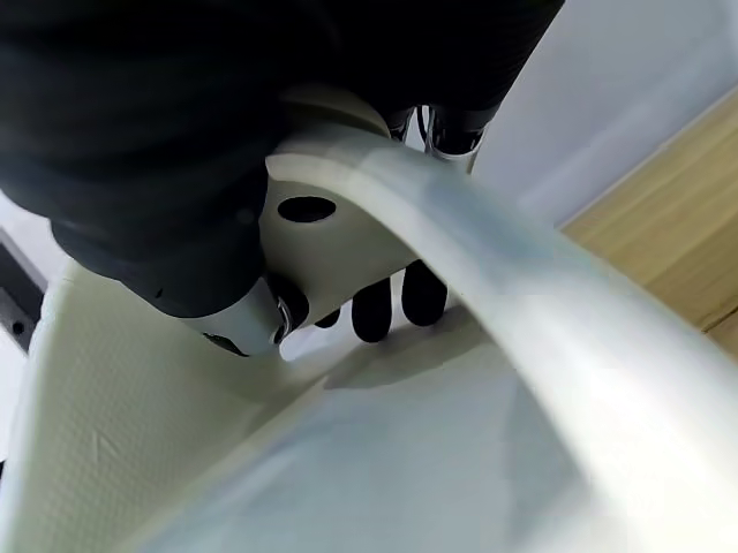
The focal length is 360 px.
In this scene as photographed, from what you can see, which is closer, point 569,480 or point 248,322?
point 569,480

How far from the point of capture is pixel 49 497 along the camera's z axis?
0.084 meters

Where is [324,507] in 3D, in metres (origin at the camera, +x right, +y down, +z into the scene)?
(-0.007, 0.059, 0.101)

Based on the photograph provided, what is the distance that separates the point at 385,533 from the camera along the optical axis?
87mm

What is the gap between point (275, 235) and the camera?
0.086 m

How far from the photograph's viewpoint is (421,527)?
3.30 inches

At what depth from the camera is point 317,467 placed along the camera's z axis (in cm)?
11.1

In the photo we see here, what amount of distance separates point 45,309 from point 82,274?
0.013m

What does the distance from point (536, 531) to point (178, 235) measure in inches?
3.06

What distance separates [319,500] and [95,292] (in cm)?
8.7

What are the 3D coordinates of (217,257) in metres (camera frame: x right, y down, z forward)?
(-0.026, -0.007, 0.069)

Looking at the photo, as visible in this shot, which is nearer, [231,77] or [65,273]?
[231,77]

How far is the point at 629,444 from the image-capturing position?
0.140 ft

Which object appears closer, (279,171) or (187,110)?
(187,110)

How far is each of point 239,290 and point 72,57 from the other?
0.162 feet

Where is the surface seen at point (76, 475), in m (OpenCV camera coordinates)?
(-0.067, 0.044, 0.089)

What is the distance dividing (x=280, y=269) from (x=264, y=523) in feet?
0.236

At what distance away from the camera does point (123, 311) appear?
0.106 m

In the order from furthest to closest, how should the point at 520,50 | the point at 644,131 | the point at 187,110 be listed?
1. the point at 644,131
2. the point at 520,50
3. the point at 187,110

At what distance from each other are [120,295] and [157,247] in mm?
55

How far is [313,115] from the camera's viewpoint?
69 millimetres

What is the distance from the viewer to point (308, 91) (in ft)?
0.225

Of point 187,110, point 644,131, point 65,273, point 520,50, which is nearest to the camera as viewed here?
point 187,110
